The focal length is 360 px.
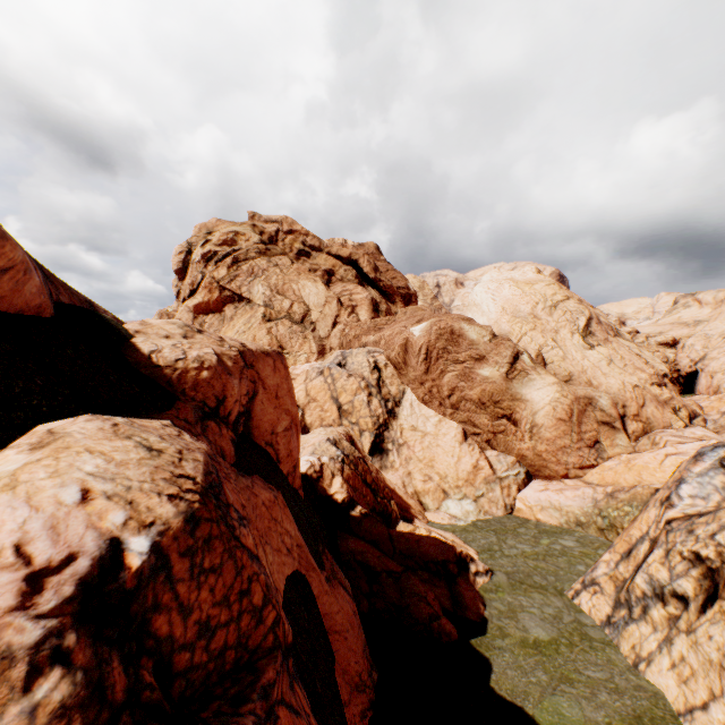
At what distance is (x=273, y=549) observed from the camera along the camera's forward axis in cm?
667

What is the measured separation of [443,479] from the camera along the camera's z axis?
81.7 ft

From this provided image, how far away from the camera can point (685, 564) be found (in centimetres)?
1027

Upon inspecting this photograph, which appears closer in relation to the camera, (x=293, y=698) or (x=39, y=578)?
(x=39, y=578)

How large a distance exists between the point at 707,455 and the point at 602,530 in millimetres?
9630

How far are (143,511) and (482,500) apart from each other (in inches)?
967

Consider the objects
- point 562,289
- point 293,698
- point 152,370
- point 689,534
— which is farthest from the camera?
point 562,289

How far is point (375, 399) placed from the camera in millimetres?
28516

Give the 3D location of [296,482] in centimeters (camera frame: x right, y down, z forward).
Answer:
(-216, 389, 1180)

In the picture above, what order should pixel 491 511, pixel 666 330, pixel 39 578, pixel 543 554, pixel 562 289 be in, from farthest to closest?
pixel 666 330
pixel 562 289
pixel 491 511
pixel 543 554
pixel 39 578

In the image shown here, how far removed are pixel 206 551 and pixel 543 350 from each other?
34.7 meters

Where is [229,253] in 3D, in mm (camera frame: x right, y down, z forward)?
(-15055, -12364, 41000)

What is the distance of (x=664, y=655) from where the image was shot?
10.1 metres

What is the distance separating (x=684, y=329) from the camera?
67.4 meters

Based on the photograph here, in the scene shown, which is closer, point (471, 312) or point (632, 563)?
point (632, 563)

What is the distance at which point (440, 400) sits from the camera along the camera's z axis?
28.4 m

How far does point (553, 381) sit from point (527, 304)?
10923 mm

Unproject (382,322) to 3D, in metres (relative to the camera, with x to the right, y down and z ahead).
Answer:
(2.12, -4.30, 38.78)

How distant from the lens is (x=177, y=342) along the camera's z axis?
26.2 ft

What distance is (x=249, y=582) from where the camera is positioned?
352cm

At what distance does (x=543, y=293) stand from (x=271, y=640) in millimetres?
36853

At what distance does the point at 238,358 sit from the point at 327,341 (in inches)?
1209

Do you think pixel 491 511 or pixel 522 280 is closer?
pixel 491 511
